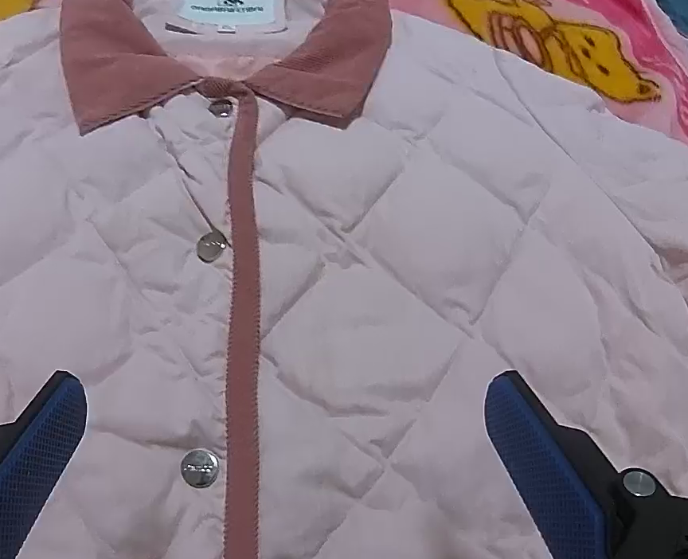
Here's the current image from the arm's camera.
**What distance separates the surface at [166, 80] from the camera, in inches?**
10.0

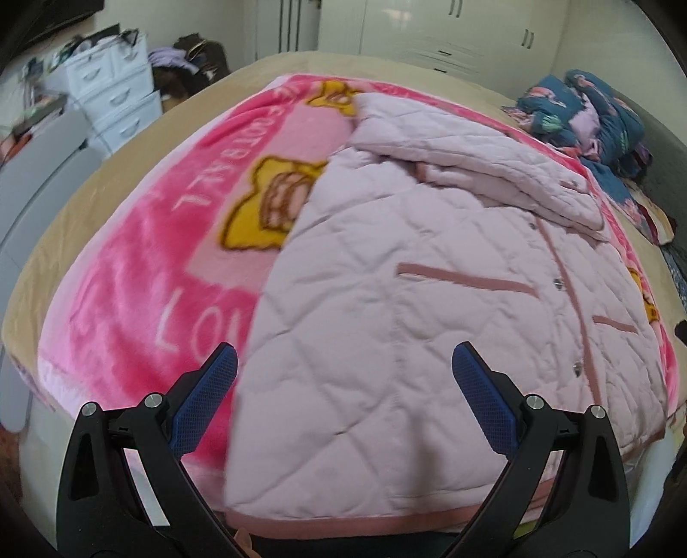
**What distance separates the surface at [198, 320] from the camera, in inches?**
7.0

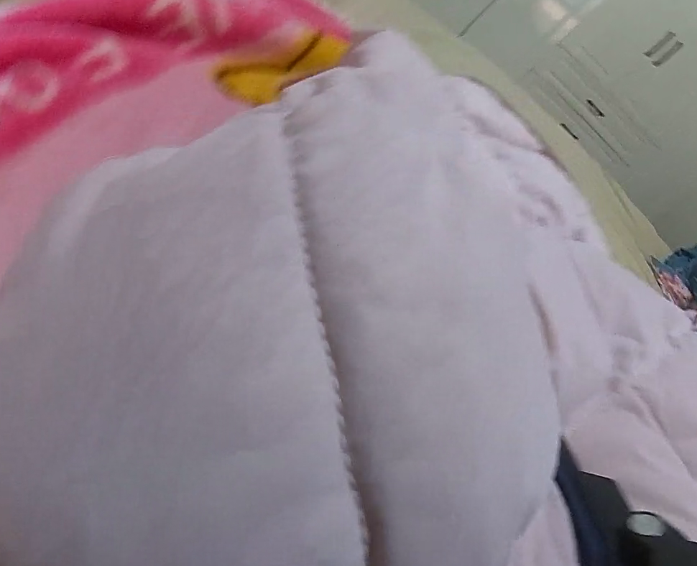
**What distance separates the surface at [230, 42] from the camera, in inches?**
10.8

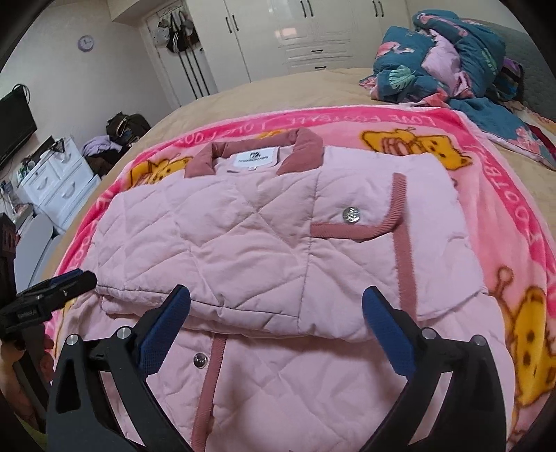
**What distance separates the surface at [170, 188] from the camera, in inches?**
9.9

